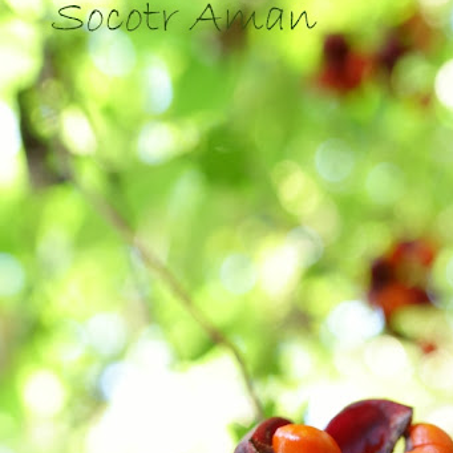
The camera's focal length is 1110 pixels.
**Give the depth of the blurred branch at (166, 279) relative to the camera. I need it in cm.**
From the viewpoint of this photo, the blurred branch at (166, 279) is 9.4 centimetres away.

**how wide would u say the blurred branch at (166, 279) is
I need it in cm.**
The width of the blurred branch at (166, 279) is 0.1 centimetres.

